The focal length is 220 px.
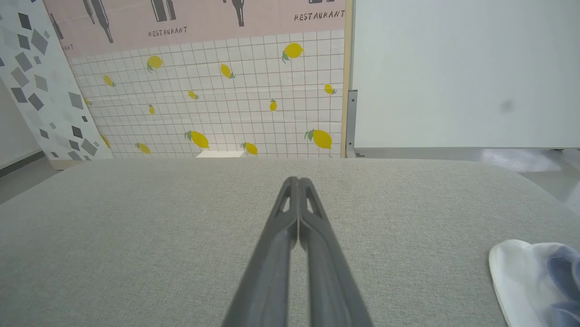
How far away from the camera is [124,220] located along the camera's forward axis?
1.094 ft

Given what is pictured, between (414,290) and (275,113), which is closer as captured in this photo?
(414,290)

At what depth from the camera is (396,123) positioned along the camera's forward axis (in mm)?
1072

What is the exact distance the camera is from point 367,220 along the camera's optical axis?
299 millimetres

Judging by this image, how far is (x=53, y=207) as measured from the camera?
383 millimetres

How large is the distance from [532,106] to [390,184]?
1098 millimetres

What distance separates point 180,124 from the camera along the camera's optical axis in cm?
105.9

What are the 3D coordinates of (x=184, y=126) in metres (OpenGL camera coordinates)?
(-0.509, 0.176, -1.060)

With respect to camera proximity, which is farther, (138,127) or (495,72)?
(138,127)

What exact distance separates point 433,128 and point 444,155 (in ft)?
0.511

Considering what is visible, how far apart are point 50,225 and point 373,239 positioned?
491 mm

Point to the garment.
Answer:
(534, 282)

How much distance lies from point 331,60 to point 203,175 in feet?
2.107

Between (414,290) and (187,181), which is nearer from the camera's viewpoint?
(414,290)

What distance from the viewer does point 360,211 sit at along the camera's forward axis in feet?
1.038

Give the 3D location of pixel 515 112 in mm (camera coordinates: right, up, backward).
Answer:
(1009, 224, -961)

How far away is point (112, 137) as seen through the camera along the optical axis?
1.168 m

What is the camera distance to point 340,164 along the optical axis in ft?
1.487
